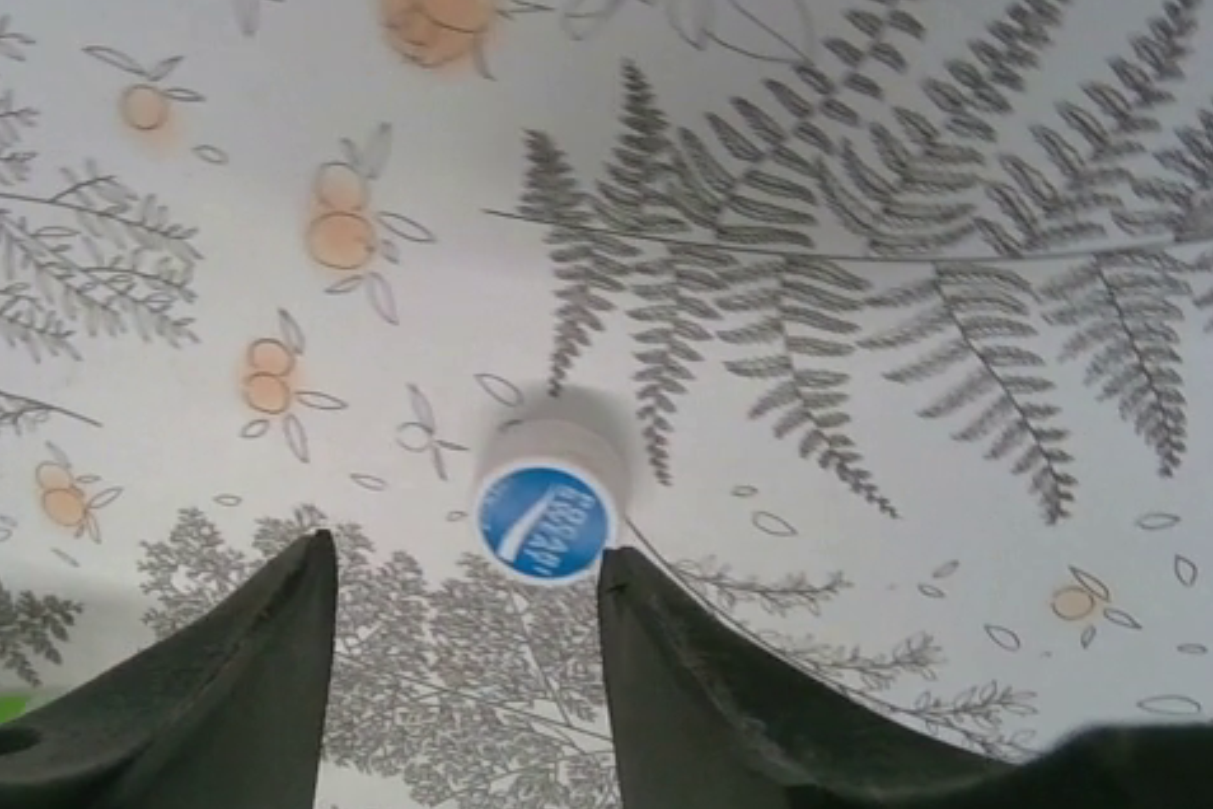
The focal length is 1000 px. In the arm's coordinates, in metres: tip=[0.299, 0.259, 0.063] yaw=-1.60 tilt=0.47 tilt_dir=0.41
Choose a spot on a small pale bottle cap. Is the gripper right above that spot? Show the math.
Small pale bottle cap: pixel (550, 494)
Going straight down, the gripper lands at: (517, 441)
Offset right in the image ≈ 0.006 m
Offset up in the image ≈ -0.009 m
Image right, in the arm's axes = (cos(yaw), sin(yaw)) = (cos(-1.60), sin(-1.60)) = (-0.029, -1.000)
Image up, in the arm's axes = (-sin(yaw), cos(yaw)) = (1.000, -0.029)
Move = offset right · image right + offset up · image up = 0.006 · (-0.029, -1.000) + (-0.009) · (1.000, -0.029) = (-0.009, -0.006) m
Goal = tip + move = (0.299, 0.259) + (-0.009, -0.006) = (0.290, 0.253) m
Distance to move = √((-0.009)² + (-0.006)²) = 0.011 m
Lined up (within 0.02 m)? 0.011 < 0.02, so yes
